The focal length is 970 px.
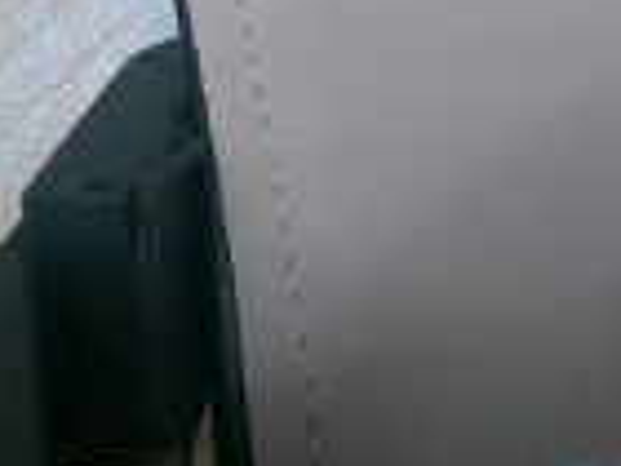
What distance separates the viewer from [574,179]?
67 millimetres

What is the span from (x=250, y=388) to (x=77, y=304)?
0.02m

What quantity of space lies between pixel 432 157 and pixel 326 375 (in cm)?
1.7

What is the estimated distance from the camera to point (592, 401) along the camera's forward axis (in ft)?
0.23

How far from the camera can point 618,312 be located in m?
0.07

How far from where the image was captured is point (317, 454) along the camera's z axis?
0.07 metres

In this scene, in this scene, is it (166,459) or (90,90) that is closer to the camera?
(166,459)

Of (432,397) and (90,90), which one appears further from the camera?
(90,90)

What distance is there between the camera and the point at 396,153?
7.0 centimetres

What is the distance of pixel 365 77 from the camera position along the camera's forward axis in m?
0.08

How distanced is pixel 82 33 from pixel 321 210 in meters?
0.05

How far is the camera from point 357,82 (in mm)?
78

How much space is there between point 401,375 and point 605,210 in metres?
0.02

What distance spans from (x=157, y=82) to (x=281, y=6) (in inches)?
0.61

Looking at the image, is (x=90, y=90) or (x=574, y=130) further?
(x=90, y=90)

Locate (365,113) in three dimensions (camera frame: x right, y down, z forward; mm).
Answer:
(4, -9, 74)

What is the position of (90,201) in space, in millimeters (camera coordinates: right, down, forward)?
(-16, -3, 75)

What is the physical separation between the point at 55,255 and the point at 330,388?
0.02 meters

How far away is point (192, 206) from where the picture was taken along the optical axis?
0.08 metres

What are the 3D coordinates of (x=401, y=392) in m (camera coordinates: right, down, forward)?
(0.006, 0.011, 0.067)

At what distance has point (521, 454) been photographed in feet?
0.22
